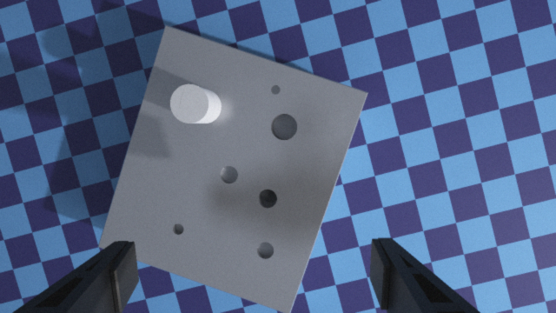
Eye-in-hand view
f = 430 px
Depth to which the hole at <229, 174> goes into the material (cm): 0.5
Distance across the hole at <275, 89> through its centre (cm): 0.4
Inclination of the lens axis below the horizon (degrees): 84
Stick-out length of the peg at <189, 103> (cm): 2.7
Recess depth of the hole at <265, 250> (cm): 0.5
